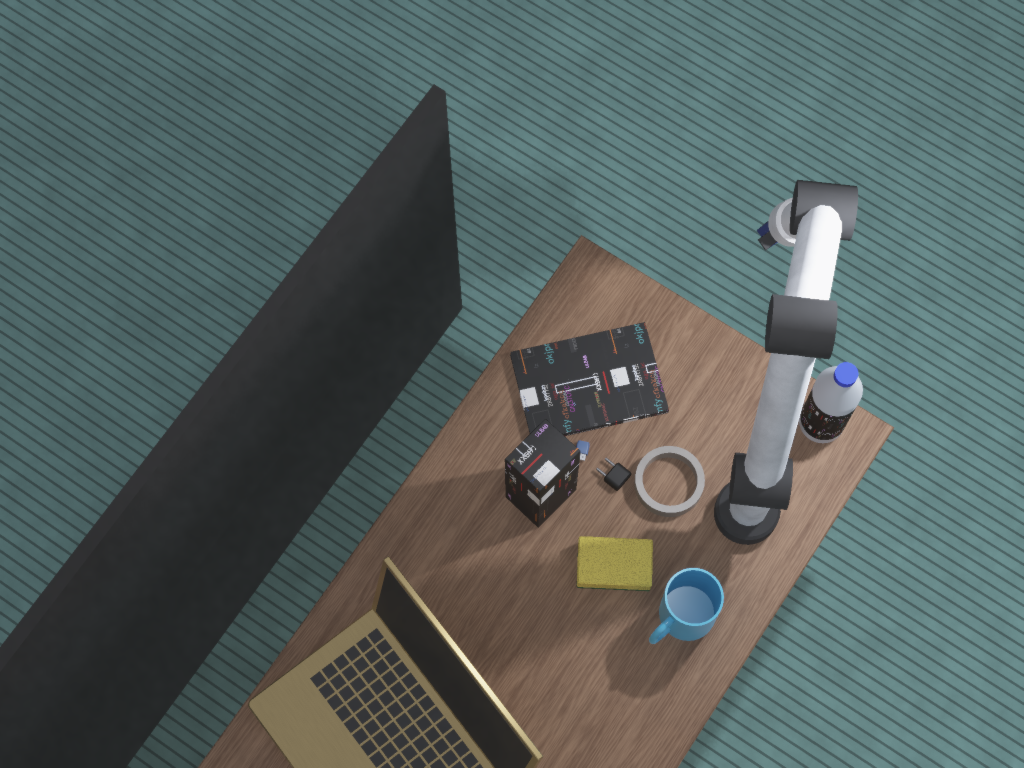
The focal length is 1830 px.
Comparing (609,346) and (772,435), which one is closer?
(772,435)

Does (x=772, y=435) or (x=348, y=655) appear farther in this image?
(x=348, y=655)

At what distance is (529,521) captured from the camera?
8.291 ft

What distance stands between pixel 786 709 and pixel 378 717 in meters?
0.938

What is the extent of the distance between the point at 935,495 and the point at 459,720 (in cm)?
117.3

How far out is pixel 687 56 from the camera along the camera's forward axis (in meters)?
3.505

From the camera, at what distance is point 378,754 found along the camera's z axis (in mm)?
2412

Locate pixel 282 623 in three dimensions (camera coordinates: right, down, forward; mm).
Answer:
(-395, 412, 3153)

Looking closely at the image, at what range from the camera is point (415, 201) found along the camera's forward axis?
8.913ft

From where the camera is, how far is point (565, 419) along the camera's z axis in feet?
8.396

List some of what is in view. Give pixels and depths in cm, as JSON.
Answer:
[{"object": "plug", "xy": [615, 475], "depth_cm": 253.1}, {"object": "mug", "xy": [689, 605], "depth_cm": 248.4}]

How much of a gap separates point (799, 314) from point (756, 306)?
126.4 cm

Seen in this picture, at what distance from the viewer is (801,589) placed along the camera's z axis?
317.0 centimetres

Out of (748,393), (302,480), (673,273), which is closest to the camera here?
(748,393)

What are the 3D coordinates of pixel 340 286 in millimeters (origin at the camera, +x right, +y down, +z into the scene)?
(-246, -140, 2628)

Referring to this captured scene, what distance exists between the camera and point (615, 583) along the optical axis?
8.091ft

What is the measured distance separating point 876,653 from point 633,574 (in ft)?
2.730

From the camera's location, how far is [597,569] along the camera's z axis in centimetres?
247.2
